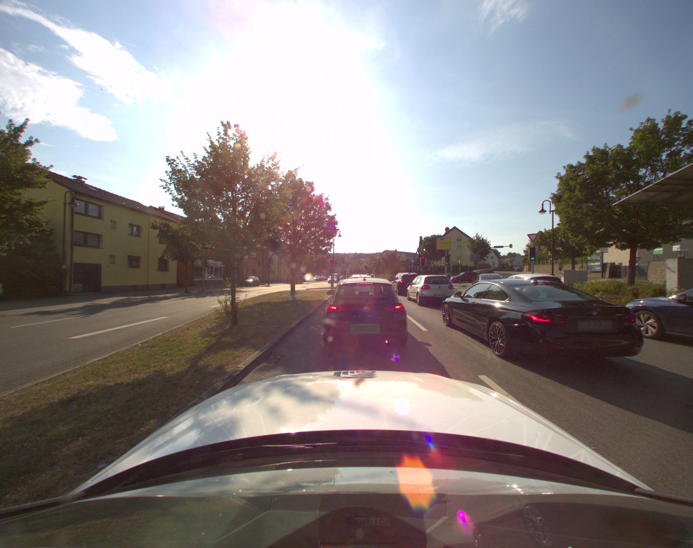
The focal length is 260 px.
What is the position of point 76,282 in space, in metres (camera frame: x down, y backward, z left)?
(0.73, -18.36, 19.43)

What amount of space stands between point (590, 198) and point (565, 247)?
13.1m

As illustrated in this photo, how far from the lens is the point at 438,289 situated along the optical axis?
12.0m

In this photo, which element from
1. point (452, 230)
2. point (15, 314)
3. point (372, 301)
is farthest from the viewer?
point (452, 230)

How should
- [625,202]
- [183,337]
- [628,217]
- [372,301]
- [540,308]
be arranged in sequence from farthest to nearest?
[628,217] → [625,202] → [183,337] → [372,301] → [540,308]

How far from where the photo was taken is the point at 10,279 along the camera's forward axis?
50.1 feet

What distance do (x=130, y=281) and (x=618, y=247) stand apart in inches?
1346

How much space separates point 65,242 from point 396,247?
54602 mm

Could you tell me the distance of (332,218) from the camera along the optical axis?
16.9 meters

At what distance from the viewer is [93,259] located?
19.2m

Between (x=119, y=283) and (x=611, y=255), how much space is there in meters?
64.5

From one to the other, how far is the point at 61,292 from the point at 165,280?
9257mm

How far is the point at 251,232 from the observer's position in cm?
663

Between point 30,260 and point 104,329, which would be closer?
point 104,329

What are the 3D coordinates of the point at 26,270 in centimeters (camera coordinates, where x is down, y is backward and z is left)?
(-12, -1544, 1938)

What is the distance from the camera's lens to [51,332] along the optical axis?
23.8 feet

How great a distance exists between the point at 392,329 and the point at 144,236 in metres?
27.7

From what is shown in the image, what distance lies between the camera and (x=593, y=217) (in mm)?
12065

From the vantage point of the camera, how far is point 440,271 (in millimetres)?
56258

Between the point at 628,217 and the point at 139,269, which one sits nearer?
the point at 628,217

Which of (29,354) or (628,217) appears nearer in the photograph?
(29,354)

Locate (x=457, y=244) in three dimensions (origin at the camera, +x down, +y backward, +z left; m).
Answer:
(-7.17, -68.26, -27.83)

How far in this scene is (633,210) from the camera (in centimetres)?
1249
